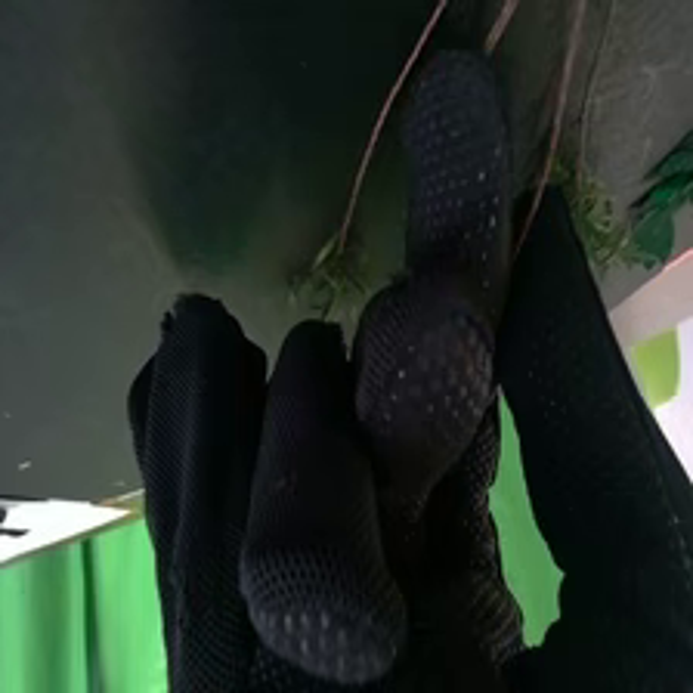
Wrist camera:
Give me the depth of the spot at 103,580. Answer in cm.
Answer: Roughly 113.8 centimeters from the viewpoint.
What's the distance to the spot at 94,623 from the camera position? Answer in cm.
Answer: Somewhere near 111.6 centimeters.
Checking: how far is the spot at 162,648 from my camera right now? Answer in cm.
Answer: Somewhere near 110.4 centimeters.
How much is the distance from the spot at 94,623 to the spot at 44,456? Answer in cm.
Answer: It comes to 123.9 centimeters.
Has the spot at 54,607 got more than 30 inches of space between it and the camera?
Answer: Yep
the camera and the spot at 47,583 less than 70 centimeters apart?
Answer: Nope
